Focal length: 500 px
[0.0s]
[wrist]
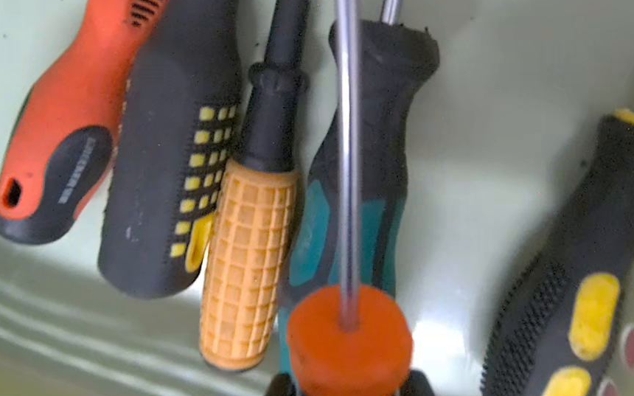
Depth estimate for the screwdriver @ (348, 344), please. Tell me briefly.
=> 8.0 cm, roughly.
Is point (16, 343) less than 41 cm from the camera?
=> yes
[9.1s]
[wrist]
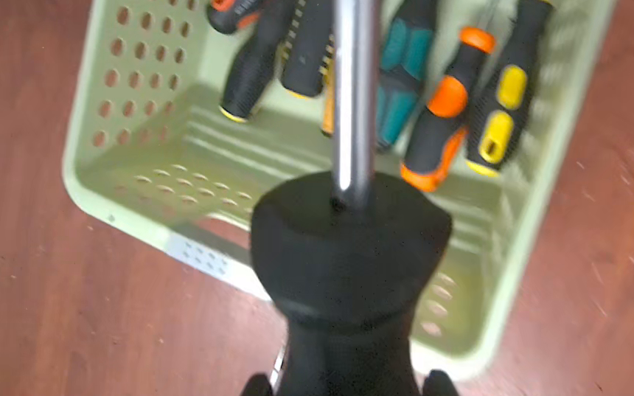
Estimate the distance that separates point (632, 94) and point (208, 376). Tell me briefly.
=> Looks like 29.2 cm.
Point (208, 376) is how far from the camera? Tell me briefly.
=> Roughly 34.3 cm from the viewpoint.
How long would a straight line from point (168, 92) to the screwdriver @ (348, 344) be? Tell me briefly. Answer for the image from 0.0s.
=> 7.6 cm or so.
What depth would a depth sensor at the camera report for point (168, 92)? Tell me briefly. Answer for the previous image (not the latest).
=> Maybe 12.5 cm.
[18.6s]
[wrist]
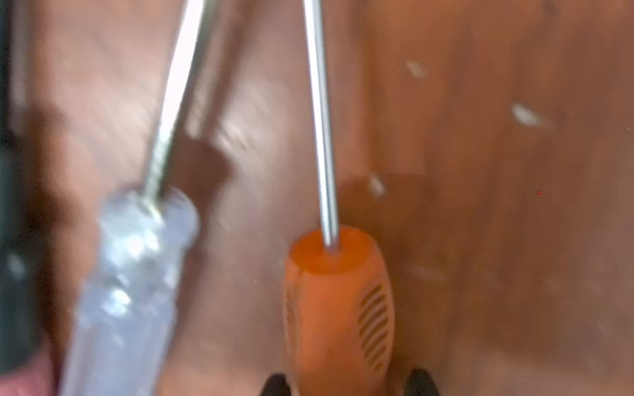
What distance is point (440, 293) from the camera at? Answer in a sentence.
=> The camera is 9.6 cm from point (440, 293).
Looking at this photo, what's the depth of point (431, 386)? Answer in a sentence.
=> The depth is 9.4 cm.
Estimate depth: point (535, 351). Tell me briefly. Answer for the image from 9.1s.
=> Roughly 26.5 cm from the viewpoint.
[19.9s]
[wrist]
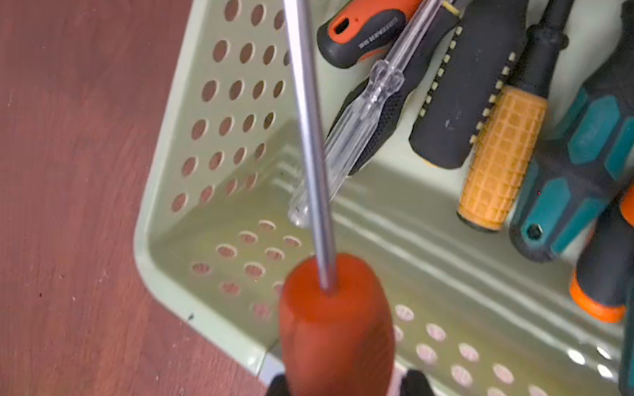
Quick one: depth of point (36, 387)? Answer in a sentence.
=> It's about 38.6 cm away.
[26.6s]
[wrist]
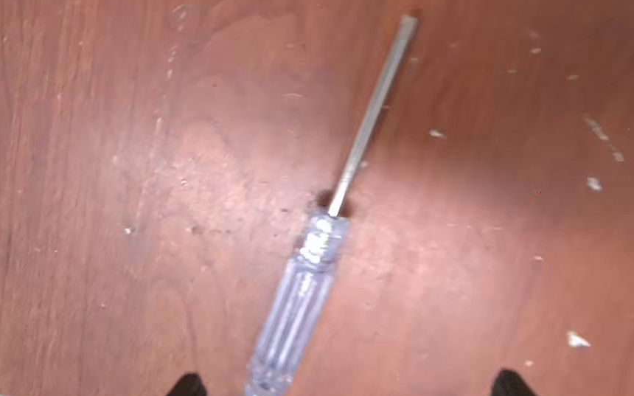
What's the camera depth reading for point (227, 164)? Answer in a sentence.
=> I'd estimate 18.7 cm.
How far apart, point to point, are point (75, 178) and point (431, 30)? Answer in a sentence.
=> It comes to 14.3 cm.
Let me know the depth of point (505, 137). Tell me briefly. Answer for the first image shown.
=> 12.9 cm or so.
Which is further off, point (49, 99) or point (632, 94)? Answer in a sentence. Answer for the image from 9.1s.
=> The farther one is point (49, 99).
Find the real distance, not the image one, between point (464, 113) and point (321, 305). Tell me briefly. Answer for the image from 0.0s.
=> approx 6.9 cm
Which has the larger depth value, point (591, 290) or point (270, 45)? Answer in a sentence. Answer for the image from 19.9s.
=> Point (270, 45) is farther.
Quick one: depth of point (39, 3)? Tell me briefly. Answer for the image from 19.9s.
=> About 31.8 cm from the camera.
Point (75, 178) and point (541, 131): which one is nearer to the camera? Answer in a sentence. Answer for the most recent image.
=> That would be point (541, 131).
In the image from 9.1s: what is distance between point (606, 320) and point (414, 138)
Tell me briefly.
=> About 13.0 cm apart.
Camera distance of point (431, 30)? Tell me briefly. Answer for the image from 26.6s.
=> About 16.2 cm from the camera.
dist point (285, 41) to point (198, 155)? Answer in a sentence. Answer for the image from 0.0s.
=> I get 3.5 cm.
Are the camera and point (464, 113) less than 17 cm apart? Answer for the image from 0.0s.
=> yes
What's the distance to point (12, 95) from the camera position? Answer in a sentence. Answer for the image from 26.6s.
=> I'd say 19.4 cm.
